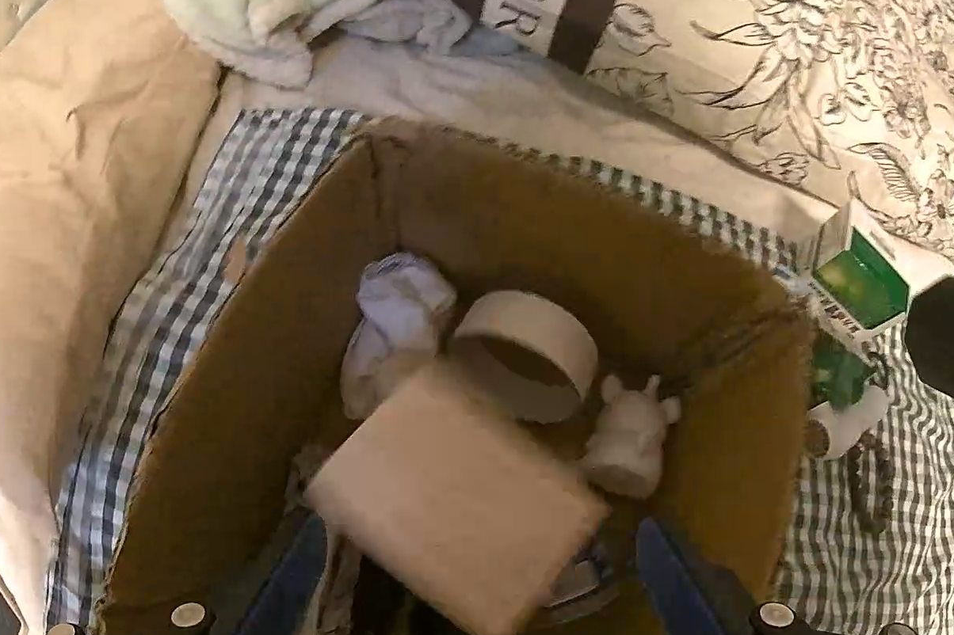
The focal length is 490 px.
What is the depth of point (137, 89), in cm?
26.4
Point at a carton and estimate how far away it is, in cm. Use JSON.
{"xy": [223, 401], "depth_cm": 17.1}
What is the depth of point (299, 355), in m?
0.222
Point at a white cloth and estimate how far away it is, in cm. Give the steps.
Location: (397, 329)
Endpoints: (355, 330), (439, 348)
Size in the image = √((439 − 355)² + (348 − 330)²) = 86 px
Real size ≈ 4.9 cm
Depth = focal length × real size / size in the image = 490 × 4.9 / 86 = 27.9 cm
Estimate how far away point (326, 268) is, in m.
0.211
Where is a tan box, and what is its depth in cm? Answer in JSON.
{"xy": [456, 507], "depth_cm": 19.9}
